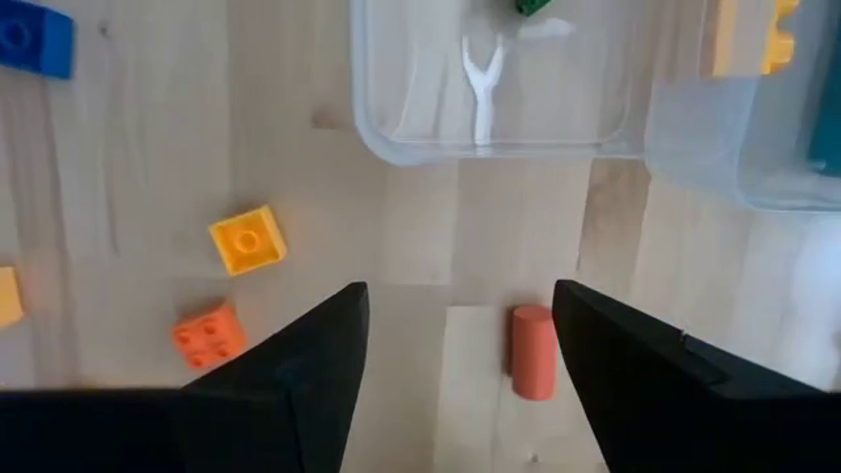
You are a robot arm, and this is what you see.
[request] Find the left/right offset of the small yellow block seen at [246, 234] relative to the tips of the gripper. Give it in metres. A rough figure will do. Tell me briefly.
[reply] Approximately 0.11 meters to the left.
[request] TCP to the orange cylinder block seen at [532, 326], side/vertical/depth components in metres? A rough figure will do. Reply in plain English.
[reply] 0.06 meters to the right, 0.10 meters down and 0.15 meters forward to reach the orange cylinder block seen at [532, 326].
[request] Project the fingertip-to-small yellow block seen at [246, 234] vector onto the approach axis: how long is it in metres? A rough figure will do. Tell me briefly.
[reply] 0.13 meters or so.
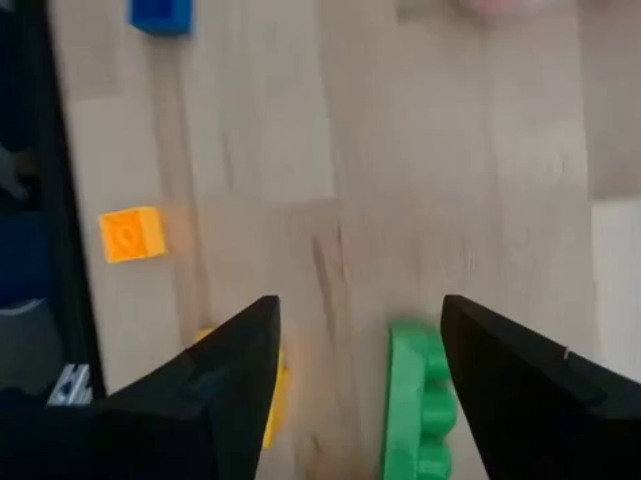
[request] Find the left/right offset of the orange square brick seen at [131, 229] relative to the tips of the gripper. Give it in metres. A rough figure will do. Tell me briefly.
[reply] Approximately 0.13 meters to the left.
[request] Project the fingertip-to-orange square brick seen at [131, 229] vector onto the approach axis: how long is it in metres? A rough figure will do. Tell me briefly.
[reply] 0.17 meters or so.
